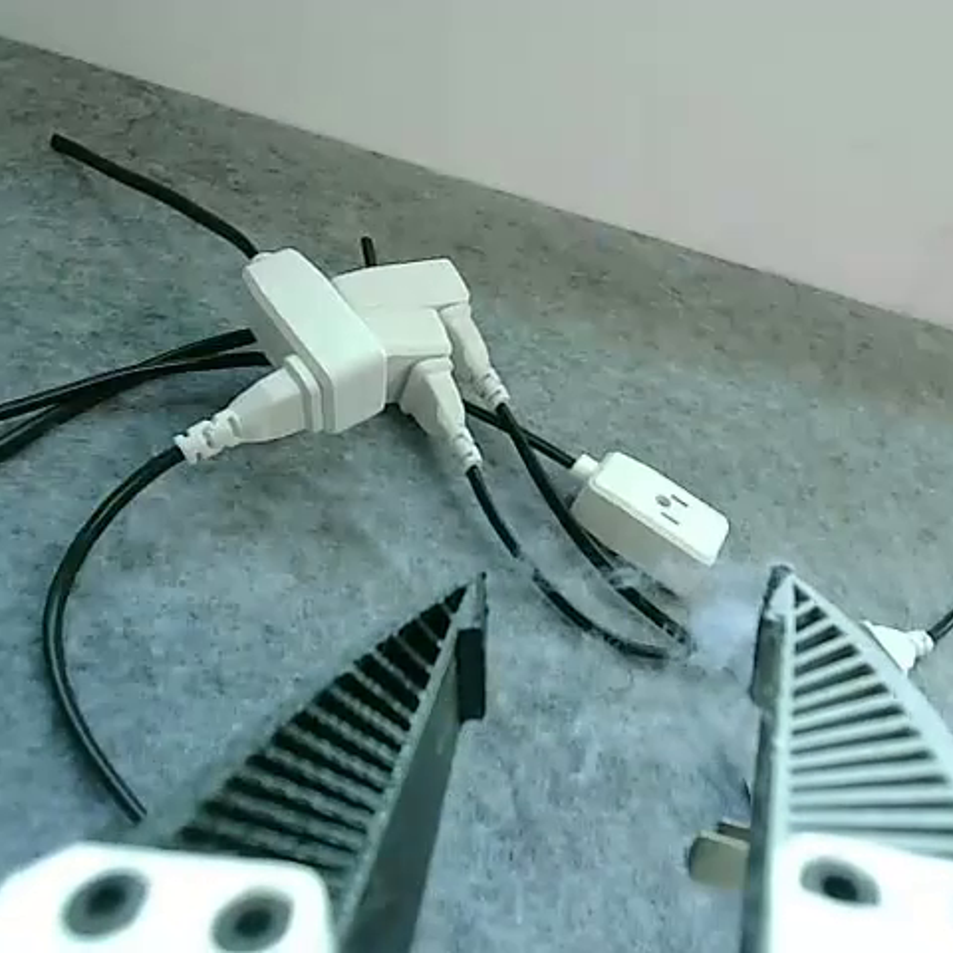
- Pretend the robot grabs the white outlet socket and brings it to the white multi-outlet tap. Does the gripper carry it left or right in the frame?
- left
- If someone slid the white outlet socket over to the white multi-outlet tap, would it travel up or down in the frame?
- up
